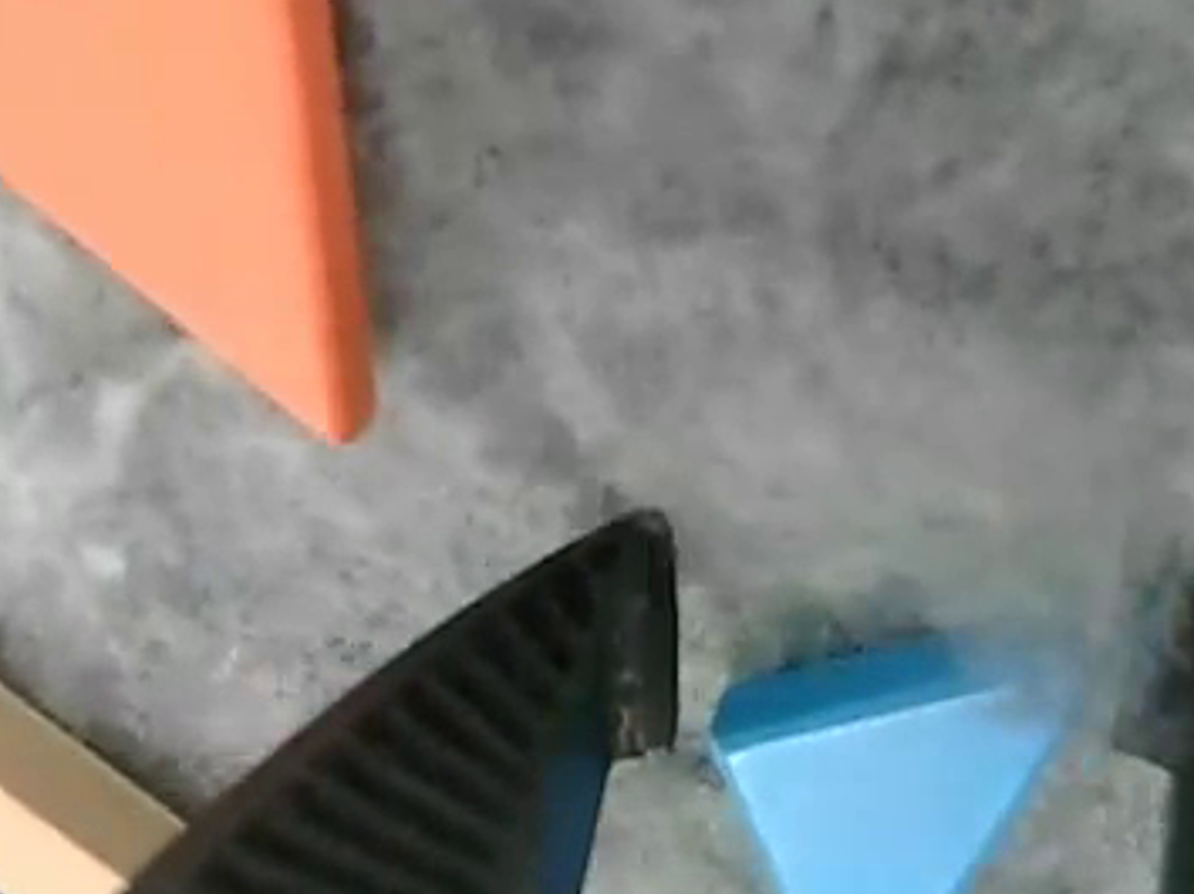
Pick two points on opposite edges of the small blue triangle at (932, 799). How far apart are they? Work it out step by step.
Physical size ≈ 2.5 cm
Edge pixels: (772, 872), (1055, 745)
Size in the image = √((1055 − 772)² + (872 − 745)²) = 310 px
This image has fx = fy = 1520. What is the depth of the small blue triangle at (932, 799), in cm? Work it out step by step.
Distance = focal length × physical size / size in the image = 1520 × 2.5 / 310 = 12.3 cm
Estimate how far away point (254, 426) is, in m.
0.118
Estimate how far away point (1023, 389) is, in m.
0.114
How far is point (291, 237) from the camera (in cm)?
10.3
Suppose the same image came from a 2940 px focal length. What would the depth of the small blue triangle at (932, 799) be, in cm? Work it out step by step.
Distance = focal length × physical size / size in the image = 2940 × 2.5 / 310 = 23.7 cm
